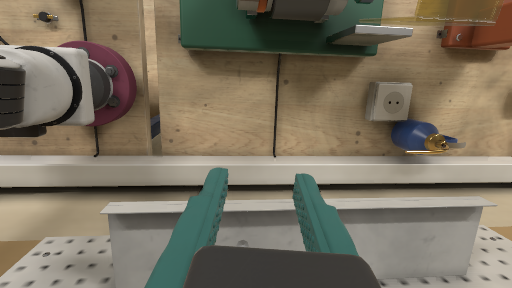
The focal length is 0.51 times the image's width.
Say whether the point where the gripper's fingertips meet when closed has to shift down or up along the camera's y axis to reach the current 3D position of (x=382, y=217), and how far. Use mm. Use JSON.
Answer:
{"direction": "down", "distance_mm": 54}

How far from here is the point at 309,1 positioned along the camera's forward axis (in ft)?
1.42

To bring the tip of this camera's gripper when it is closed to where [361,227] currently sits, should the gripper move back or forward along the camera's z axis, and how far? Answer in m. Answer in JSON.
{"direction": "forward", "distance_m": 0.120}

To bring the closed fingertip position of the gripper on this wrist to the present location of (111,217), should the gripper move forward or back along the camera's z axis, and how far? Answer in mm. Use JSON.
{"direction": "forward", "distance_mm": 89}

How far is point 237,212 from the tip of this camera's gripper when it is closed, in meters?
0.11

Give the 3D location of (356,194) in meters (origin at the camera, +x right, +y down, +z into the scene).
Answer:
(0.234, 0.117, 0.623)

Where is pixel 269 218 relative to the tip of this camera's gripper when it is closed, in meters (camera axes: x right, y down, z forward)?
(0.011, 0.052, 0.106)

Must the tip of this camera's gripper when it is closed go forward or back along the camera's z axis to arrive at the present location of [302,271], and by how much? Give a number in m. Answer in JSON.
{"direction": "back", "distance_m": 0.124}

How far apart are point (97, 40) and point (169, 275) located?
0.63 meters

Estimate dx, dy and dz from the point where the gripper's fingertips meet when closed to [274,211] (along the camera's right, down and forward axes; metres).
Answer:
(0.016, 0.044, 0.105)

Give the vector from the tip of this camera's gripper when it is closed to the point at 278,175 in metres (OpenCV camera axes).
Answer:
(0.048, 0.047, 0.438)

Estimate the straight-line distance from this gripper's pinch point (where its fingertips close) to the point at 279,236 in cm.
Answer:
13.5

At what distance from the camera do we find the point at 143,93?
601 millimetres

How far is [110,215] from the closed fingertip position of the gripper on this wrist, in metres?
0.17

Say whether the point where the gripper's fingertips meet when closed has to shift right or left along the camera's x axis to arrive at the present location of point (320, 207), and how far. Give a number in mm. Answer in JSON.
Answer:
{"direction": "right", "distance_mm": 27}

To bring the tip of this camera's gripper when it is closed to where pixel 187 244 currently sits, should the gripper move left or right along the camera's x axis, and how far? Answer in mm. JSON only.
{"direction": "left", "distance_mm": 27}

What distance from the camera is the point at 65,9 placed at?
54.6cm

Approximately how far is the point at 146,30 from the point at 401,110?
1057 mm

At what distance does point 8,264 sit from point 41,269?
84 millimetres

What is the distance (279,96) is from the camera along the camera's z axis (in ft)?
2.08
